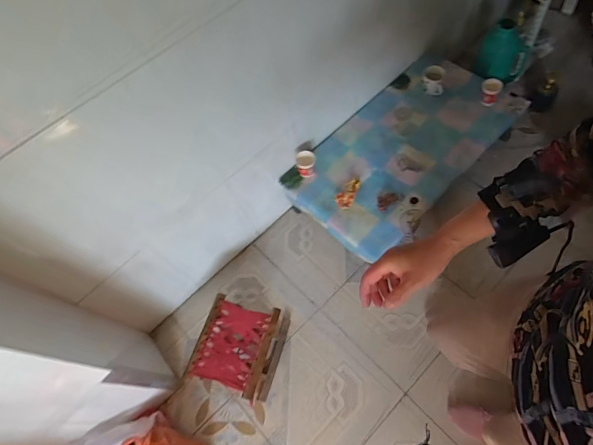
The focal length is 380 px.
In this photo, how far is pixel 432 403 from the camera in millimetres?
1116

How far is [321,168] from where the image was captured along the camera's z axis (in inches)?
53.95

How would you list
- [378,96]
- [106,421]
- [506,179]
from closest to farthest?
[506,179], [106,421], [378,96]

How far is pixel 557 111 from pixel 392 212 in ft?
3.07

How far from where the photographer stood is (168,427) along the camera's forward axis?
117.2cm

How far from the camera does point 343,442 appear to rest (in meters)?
1.12

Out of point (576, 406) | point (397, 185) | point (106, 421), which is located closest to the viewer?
point (576, 406)

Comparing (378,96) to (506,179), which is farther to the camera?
(378,96)

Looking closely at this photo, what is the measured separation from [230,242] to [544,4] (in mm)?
1504

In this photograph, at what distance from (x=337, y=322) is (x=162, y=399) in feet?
1.95

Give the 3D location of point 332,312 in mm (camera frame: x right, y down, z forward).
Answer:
(130, 313, 1316)

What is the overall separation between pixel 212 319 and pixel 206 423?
328 mm

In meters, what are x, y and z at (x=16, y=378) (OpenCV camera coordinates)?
(-0.536, 0.302, 0.794)

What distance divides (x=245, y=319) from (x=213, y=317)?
0.11 meters

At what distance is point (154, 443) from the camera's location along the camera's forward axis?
43.68 inches

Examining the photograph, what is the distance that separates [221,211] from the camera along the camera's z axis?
134.4cm

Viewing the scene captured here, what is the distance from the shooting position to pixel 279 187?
4.733ft

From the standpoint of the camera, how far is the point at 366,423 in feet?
3.72

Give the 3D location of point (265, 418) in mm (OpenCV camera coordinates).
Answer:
(-92, 617, 1208)

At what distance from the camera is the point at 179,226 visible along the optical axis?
1263mm

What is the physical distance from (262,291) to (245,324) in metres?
0.22

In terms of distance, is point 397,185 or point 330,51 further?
point 330,51

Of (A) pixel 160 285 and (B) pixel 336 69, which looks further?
(B) pixel 336 69
